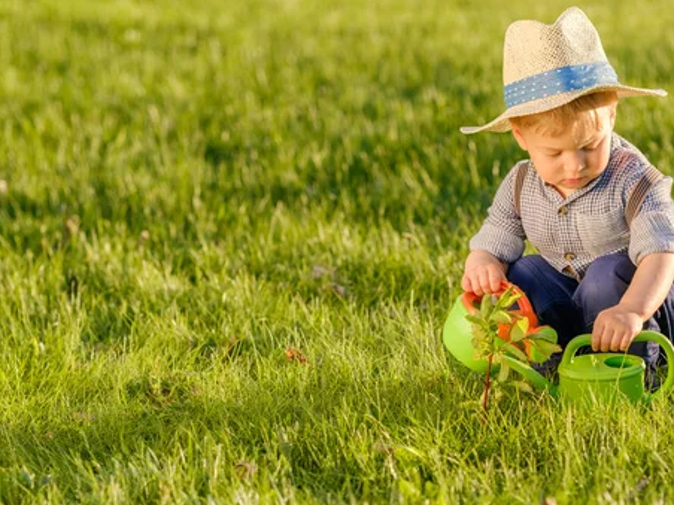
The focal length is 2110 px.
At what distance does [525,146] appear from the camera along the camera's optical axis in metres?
6.45

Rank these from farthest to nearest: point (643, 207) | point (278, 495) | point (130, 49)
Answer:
point (130, 49) → point (643, 207) → point (278, 495)

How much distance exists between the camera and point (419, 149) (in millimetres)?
11358

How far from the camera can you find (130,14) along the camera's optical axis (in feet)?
61.8

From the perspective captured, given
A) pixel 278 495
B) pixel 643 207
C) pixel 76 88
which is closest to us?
pixel 278 495

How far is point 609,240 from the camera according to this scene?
655cm

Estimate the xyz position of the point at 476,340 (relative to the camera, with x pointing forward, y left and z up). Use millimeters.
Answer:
(5893, -390, -246)

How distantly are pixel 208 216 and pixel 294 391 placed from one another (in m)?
3.36

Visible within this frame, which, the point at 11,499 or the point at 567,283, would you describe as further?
the point at 567,283

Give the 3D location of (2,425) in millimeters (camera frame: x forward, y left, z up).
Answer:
(6267, 994, -514)

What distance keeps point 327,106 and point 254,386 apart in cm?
660

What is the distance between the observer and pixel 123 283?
27.8 feet

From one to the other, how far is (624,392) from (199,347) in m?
1.88

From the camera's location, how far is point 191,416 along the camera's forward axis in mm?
6348

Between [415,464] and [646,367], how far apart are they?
1117 millimetres

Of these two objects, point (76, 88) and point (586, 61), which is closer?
point (586, 61)

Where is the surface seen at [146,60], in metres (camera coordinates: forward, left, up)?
(15.48, 1.40, 1.41)

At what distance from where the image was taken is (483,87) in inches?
538

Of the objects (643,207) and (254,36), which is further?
(254,36)

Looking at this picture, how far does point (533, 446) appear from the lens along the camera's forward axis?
5.79m

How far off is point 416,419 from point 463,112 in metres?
6.65

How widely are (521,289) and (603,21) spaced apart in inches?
480

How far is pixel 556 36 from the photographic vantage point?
6.15 metres
